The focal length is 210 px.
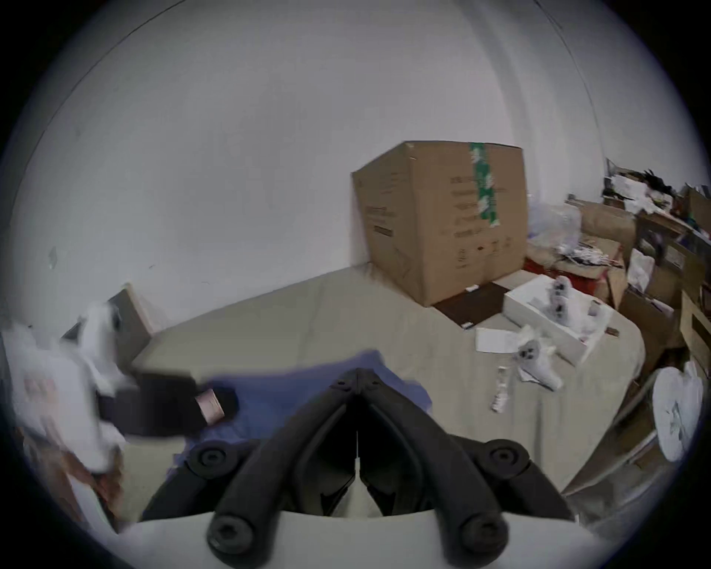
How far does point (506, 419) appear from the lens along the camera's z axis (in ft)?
0.822

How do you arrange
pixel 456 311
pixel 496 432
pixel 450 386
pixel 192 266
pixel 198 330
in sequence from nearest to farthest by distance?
pixel 496 432, pixel 450 386, pixel 456 311, pixel 198 330, pixel 192 266

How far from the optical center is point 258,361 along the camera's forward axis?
55.9 centimetres

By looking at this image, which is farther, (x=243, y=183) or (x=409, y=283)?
(x=243, y=183)

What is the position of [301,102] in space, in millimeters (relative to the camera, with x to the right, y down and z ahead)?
(-274, -937, 793)

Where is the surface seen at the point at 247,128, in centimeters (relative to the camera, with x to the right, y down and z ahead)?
(-54.4, -78.6, 77.4)

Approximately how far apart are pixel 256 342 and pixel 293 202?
698 mm

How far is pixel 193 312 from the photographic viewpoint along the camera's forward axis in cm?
100.7

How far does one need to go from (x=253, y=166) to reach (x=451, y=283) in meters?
1.029

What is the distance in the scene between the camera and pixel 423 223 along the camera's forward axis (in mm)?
539

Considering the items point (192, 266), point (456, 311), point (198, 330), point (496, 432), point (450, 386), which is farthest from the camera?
point (192, 266)

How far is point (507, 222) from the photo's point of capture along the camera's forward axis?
0.601 m

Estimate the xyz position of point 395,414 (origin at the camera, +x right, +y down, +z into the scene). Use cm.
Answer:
(1.5, 4.8, 6.8)

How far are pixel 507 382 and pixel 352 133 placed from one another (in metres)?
1.194

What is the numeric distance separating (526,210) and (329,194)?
2.993ft

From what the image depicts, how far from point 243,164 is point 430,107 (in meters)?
1.128

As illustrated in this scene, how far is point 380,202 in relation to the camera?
29.95 inches

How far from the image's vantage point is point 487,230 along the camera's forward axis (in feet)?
1.941

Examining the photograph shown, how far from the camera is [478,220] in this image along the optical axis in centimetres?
57.1

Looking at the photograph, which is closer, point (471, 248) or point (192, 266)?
point (471, 248)

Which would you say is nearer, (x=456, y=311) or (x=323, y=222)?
(x=456, y=311)

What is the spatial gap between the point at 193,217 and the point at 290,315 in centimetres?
76.0

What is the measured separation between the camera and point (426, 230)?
54.9 centimetres
